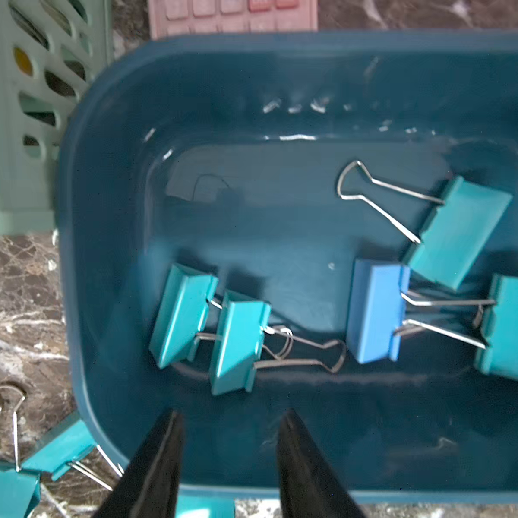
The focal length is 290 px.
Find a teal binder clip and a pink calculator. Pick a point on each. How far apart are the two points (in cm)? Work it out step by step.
Teal binder clip: pixel (467, 214), depth ~ 15.0 cm
Pink calculator: pixel (294, 18), depth ~ 13.5 cm
Gap in the image plane ~ 12.5 cm
Depth gap = 15.0 - 13.5 = 1.5 cm
Straight-line distance = sqrt(gap in the image plane**2 + depth gap**2) = sqrt(12.5**2 + 1.5**2) = 12.6 cm
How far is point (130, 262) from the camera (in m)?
0.16
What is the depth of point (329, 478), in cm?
6.6
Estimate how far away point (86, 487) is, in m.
0.20
